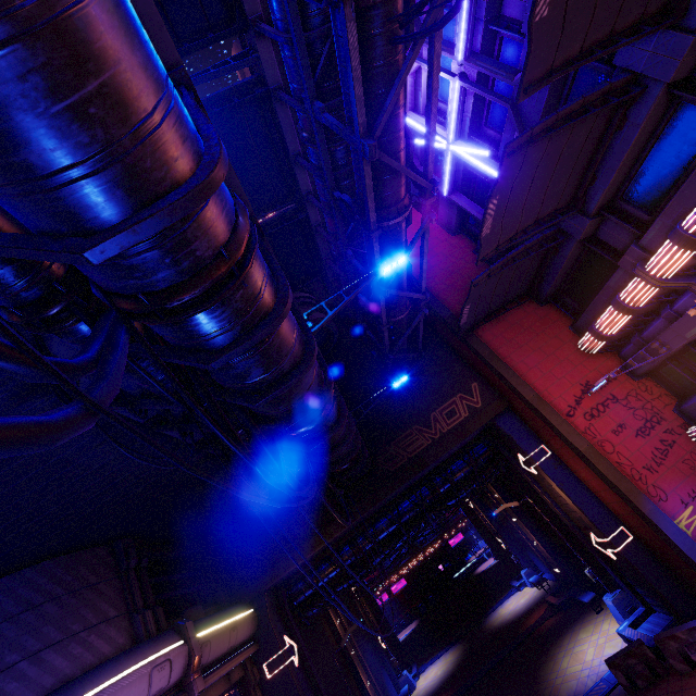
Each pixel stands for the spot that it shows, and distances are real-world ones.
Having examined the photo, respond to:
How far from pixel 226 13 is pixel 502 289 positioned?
1274 cm

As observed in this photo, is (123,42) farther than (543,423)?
No

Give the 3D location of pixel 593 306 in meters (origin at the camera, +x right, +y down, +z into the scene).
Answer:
(9.74, -1.66, 13.83)

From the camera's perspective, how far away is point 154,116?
2596mm

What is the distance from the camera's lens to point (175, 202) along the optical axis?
2.78m

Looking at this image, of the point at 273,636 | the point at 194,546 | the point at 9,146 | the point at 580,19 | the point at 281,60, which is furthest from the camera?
the point at 194,546

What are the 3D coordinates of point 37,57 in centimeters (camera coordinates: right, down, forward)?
(-175, -164, 197)

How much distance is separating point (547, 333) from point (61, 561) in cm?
1897

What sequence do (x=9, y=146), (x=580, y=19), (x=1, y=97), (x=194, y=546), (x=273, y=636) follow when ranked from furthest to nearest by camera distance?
(x=194, y=546) → (x=273, y=636) → (x=580, y=19) → (x=9, y=146) → (x=1, y=97)

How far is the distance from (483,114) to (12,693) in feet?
72.3

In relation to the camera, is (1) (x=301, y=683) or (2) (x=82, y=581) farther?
(1) (x=301, y=683)

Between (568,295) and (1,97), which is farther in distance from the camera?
(568,295)

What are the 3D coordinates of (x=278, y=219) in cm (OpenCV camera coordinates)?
(-272, -507, 1370)

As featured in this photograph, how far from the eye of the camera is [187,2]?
8133 mm

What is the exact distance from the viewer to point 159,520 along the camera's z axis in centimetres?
1218

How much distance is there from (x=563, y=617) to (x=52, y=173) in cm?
2656

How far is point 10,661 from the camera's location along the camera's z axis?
7934mm

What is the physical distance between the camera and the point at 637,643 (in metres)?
11.7

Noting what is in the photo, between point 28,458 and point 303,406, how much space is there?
5502 millimetres

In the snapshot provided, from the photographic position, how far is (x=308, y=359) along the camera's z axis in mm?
5918

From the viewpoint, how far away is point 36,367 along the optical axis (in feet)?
7.92

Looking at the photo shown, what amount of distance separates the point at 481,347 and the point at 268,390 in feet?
39.9

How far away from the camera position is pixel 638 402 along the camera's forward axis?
44.5ft
